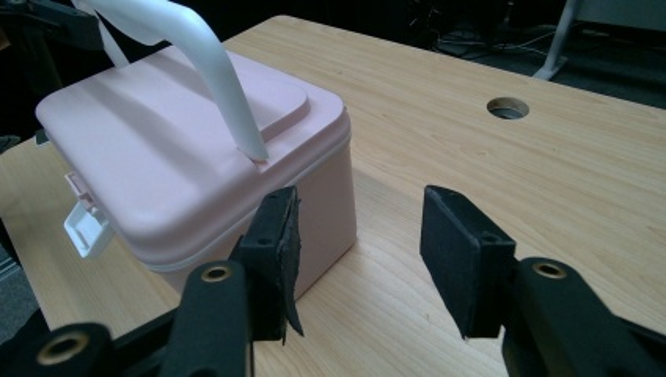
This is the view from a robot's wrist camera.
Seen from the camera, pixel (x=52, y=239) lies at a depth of 378 millimetres.
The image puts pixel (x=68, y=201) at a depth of 419 millimetres.
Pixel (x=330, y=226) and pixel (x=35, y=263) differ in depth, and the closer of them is pixel (x=330, y=226).
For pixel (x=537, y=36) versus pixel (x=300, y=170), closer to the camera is pixel (x=300, y=170).
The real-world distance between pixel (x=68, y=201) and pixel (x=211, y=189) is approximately 362 millimetres.
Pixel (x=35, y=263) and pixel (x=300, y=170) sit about 343 millimetres from each other.
